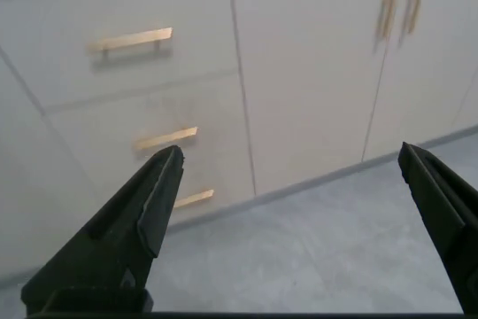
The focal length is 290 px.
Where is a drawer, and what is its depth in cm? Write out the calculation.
Pixel: (102, 128)
Edges: (76, 156), (244, 121)
Apparent size = √((244 − 76)² + (156 − 121)²) = 172 px
True size ≈ 41.7 cm
Depth = focal length × true size / apparent size = 290 × 41.7 / 172 = 70.3 cm
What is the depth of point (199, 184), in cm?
89.9
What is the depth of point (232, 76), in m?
0.722
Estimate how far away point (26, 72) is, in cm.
53.5
